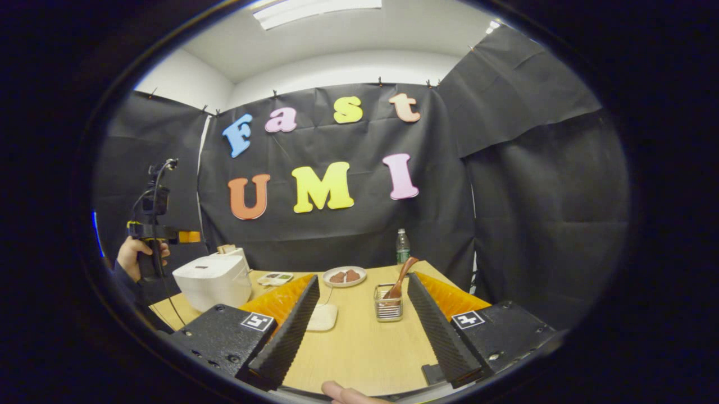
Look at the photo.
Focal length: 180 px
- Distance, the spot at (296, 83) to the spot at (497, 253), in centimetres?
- 194.3 centimetres.
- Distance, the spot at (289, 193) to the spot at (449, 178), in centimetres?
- 99.2 centimetres.
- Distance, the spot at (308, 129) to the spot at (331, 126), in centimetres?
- 15.7 centimetres.
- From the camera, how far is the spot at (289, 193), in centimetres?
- 102.6 centimetres.
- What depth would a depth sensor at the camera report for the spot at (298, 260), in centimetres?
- 97.9 centimetres.
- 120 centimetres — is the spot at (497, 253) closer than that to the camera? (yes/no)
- Yes.
